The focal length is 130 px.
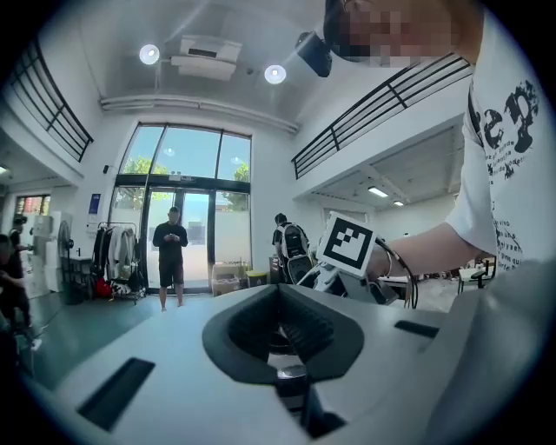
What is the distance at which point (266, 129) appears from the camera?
4.485m

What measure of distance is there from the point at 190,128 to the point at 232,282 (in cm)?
507.2

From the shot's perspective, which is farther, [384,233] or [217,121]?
[384,233]

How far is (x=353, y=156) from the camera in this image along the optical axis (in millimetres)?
2473

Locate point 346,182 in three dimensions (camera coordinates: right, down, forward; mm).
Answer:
(2190, -1252, 3799)

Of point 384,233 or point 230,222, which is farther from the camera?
point 384,233

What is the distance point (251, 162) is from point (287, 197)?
1.706 meters

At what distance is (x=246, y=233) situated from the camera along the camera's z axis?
382.8 cm

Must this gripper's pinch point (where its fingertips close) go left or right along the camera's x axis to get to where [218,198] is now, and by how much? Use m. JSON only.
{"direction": "left", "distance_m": 1.740}

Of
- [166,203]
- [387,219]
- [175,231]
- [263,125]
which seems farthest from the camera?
[387,219]

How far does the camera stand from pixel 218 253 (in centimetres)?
338.8

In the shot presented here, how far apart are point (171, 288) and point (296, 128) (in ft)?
22.143

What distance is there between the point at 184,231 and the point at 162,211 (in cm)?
153.2

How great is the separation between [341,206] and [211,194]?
529.6cm

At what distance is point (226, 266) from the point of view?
2943 millimetres

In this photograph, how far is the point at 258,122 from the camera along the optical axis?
4186mm

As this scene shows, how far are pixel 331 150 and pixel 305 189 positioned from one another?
4.512 feet

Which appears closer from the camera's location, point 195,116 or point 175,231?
point 175,231

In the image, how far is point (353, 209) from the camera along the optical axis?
19.295 feet

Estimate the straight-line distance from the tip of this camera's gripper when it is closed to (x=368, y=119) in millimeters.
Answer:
3696

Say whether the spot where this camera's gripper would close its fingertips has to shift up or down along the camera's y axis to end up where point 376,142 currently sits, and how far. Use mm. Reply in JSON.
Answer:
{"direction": "up", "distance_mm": 1575}

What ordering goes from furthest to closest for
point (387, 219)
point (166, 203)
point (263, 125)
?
1. point (387, 219)
2. point (263, 125)
3. point (166, 203)

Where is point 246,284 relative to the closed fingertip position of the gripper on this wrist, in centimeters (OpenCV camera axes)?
(-81.4, 159.7, 305.9)

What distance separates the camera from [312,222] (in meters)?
4.737

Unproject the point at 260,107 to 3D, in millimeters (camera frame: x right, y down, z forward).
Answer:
(-622, -4155, 3863)

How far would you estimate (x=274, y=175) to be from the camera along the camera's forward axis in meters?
4.334

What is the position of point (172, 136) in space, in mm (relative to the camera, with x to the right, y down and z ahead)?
(-3505, -2861, 3221)
